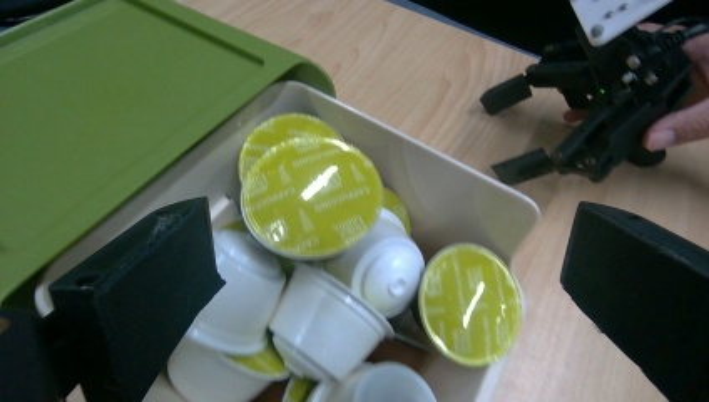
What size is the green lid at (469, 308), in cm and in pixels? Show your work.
Real size: about 5.3 cm
Opposite edges: (469, 243), (469, 365)
Size in the image = 365 - 243 = 122 px
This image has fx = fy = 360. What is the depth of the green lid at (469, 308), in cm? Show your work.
Distance from the camera = focal length * real size / size in the image = 360 * 5.3 / 122 = 15.6 cm
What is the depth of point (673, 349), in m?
0.061
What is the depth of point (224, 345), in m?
0.129
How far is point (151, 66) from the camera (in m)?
0.161
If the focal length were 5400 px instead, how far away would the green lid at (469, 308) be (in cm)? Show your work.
Distance from the camera = focal length * real size / size in the image = 5400 * 5.3 / 122 = 234.6 cm
